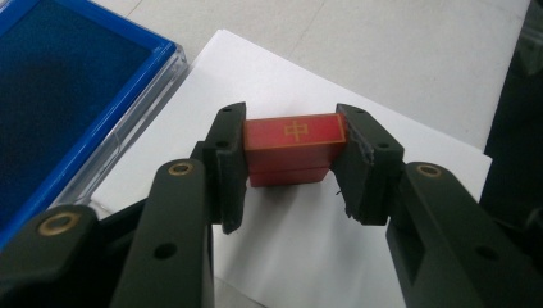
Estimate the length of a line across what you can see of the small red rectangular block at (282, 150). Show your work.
Real size ≈ 3.3 cm
Endpoints: (246, 154), (343, 146)
Apparent size = sqrt((343 - 246)^2 + (154 - 146)^2) = 97 px
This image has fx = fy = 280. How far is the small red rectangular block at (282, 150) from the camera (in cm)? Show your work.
Depth = focal length * real size / apparent size = 280 * 3.3 / 97 = 9.5 cm
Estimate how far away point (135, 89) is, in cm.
12.3
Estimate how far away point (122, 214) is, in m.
0.072
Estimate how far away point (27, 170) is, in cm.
11.1
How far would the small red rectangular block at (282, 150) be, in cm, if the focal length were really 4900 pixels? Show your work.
Depth = focal length * real size / apparent size = 4900 * 3.3 / 97 = 166.7 cm
